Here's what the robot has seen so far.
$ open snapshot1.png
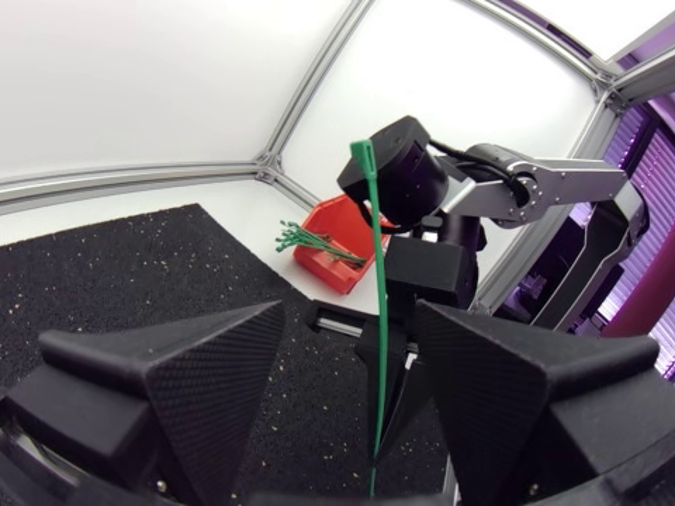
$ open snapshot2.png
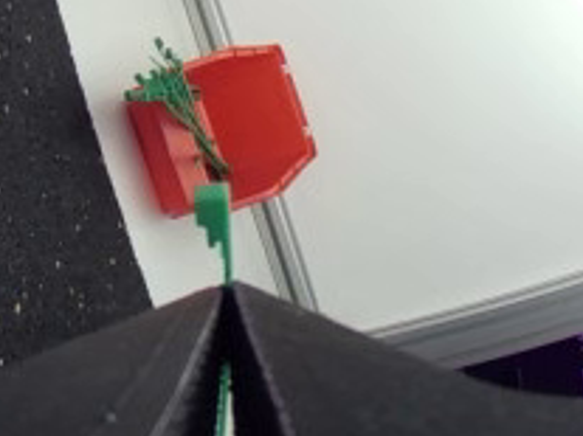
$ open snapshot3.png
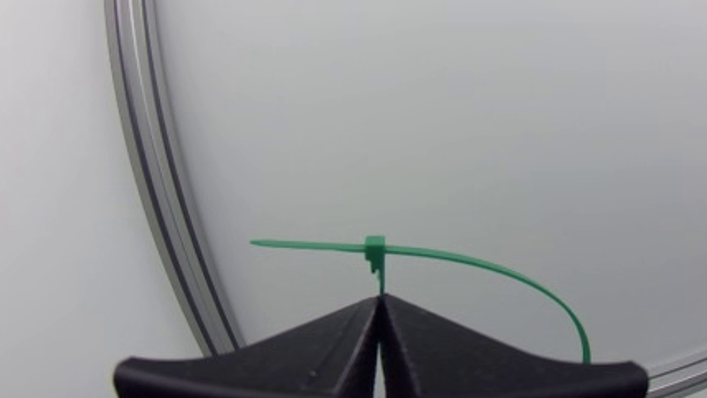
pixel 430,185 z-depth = 33 cm.
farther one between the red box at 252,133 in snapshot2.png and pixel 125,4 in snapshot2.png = The red box at 252,133 in snapshot2.png.
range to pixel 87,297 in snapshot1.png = 28 cm.
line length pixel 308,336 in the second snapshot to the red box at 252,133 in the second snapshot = 71 cm.
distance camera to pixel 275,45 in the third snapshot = 32 cm.
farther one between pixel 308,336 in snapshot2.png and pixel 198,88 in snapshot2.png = Pixel 198,88 in snapshot2.png.
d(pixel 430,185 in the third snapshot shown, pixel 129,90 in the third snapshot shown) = 30 cm.
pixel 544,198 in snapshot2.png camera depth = 83 cm.
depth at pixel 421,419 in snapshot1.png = 41 cm.
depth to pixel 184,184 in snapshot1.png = 63 cm.
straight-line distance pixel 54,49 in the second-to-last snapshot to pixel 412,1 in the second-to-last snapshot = 51 cm.
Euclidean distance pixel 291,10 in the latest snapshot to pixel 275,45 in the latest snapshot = 4 cm.
